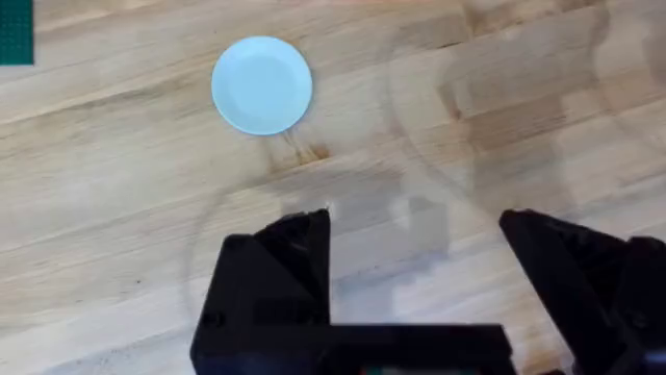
Width-wise, the blue plate comes in at 11.6 cm.
